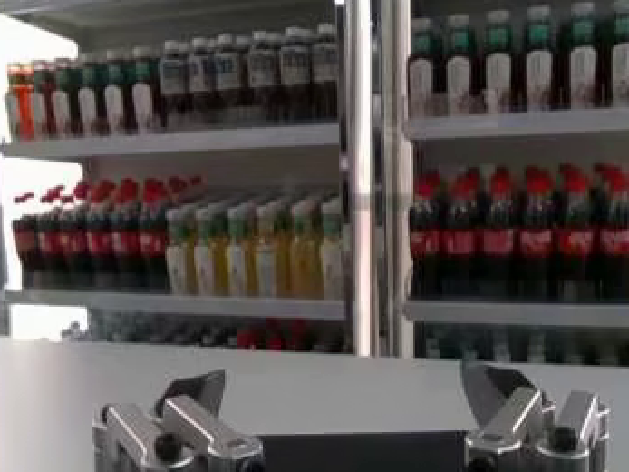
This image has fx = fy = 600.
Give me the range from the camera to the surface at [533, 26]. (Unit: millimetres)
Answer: The camera is 1108 millimetres from the surface at [533, 26].
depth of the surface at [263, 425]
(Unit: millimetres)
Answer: 544 millimetres from the camera.
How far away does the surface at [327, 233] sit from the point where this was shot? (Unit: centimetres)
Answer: About 123.8 centimetres from the camera.
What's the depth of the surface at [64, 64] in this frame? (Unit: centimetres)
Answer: 142.4 centimetres, roughly.
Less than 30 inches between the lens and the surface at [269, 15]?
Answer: No.
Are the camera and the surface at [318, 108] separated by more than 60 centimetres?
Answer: Yes.
